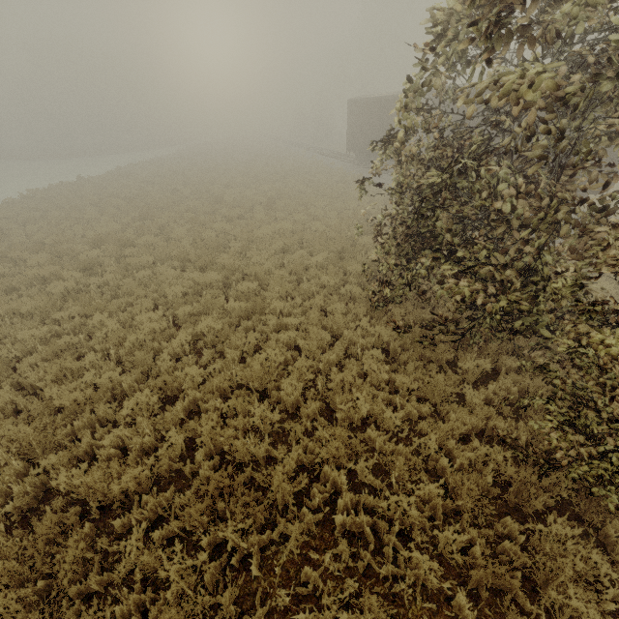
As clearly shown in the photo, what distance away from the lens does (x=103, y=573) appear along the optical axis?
3.93m

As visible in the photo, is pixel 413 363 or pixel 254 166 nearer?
pixel 413 363

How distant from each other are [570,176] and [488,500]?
487cm

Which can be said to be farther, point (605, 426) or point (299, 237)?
point (299, 237)

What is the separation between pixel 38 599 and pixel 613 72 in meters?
9.14

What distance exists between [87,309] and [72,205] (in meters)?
13.2

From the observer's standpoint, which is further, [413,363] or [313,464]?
[413,363]

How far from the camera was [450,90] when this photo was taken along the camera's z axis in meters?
6.34

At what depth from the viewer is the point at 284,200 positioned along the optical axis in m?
17.4

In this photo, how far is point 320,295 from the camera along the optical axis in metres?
9.13

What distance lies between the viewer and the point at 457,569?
3.85m

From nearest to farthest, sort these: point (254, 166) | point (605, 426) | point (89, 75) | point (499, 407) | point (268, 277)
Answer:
1. point (605, 426)
2. point (499, 407)
3. point (268, 277)
4. point (254, 166)
5. point (89, 75)

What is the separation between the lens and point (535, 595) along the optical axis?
142 inches

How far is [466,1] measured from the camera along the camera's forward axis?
4477mm

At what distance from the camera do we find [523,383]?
605 centimetres

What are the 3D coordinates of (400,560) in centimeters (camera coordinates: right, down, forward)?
(110, 302, 373)

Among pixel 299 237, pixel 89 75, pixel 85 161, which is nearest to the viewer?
pixel 299 237

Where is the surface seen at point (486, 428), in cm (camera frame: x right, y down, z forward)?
(310, 210, 543)

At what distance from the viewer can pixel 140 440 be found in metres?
5.16

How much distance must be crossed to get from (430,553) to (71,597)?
14.3ft

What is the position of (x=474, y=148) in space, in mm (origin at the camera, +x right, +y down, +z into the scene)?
(2529, -2469, 4746)

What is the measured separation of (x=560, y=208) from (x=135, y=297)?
10.3m

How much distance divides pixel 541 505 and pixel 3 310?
1253cm
